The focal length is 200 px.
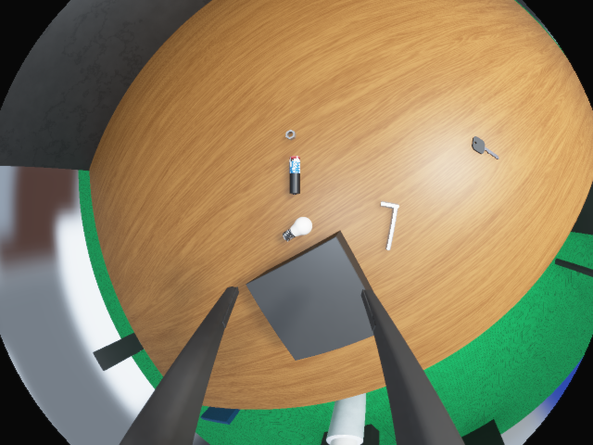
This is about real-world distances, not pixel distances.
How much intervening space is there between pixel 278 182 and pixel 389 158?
0.156 metres

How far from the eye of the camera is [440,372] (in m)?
0.866

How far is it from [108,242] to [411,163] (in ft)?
2.828

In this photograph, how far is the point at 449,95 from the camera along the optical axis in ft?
0.619

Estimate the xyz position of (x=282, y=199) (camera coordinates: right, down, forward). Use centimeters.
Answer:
(-2.0, -3.2, 27.2)

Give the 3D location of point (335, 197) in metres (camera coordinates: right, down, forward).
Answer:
(0.051, -0.032, 0.251)

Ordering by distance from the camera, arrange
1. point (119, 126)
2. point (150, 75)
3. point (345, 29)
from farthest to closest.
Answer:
point (119, 126) > point (150, 75) > point (345, 29)

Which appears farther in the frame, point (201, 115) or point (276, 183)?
point (201, 115)

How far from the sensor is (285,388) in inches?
11.60

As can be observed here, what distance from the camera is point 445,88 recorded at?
7.45 inches

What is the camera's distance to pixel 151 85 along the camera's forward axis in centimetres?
37.2

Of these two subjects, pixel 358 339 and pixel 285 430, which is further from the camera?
pixel 285 430

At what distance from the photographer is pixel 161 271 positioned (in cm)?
36.6

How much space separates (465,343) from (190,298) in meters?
0.521

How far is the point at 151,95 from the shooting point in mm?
369

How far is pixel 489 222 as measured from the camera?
18.6 cm

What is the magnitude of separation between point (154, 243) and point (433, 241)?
528 mm

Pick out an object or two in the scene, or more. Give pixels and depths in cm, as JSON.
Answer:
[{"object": "battery", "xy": [295, 174], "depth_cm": 25.1}, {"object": "hex key", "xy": [392, 222], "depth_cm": 22.6}, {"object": "nut", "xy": [290, 132], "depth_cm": 25.8}, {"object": "box", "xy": [315, 298], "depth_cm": 20.1}, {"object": "bulb", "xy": [298, 228], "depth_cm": 24.4}]
